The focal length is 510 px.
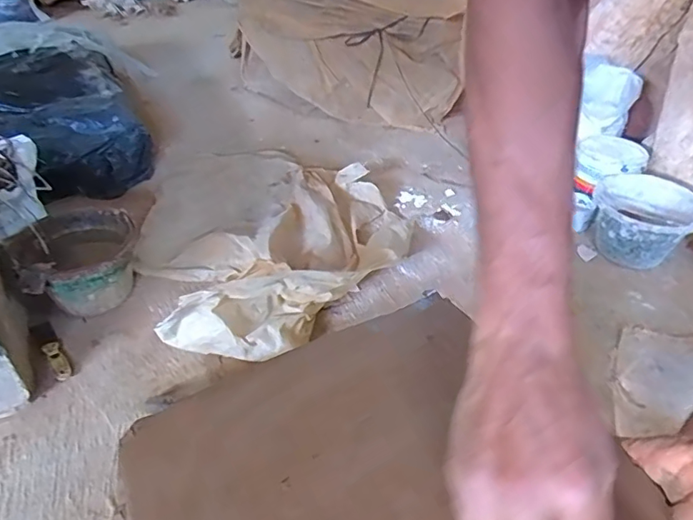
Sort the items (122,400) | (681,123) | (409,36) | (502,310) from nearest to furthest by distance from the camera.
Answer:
1. (502,310)
2. (122,400)
3. (681,123)
4. (409,36)

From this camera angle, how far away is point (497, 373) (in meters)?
0.302

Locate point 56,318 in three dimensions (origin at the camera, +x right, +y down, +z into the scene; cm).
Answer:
(-63.5, 12.9, 111.4)

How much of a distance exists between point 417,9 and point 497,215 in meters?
1.631

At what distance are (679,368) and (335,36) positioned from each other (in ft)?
4.728

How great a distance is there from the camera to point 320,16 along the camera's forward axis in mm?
1784

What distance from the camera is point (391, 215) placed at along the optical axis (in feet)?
4.625

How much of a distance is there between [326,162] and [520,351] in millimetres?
1477

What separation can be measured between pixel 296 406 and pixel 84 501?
0.634m

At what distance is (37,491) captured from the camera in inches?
32.43

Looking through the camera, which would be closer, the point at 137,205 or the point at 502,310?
the point at 502,310

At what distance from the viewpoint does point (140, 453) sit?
0.356 metres

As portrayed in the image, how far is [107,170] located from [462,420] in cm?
139.0

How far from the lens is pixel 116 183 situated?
146.0 cm

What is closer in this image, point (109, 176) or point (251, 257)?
point (251, 257)

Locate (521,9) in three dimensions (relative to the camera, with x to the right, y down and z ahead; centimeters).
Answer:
(10.5, -15.0, 30.6)

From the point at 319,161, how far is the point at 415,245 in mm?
573

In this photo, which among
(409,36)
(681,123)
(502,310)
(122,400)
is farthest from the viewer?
(409,36)

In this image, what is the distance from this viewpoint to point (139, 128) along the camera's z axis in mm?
1473

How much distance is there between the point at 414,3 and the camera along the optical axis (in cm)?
171.9

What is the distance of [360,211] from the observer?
1.434 metres

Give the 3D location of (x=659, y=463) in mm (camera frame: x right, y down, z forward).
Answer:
(216, 141, 352)
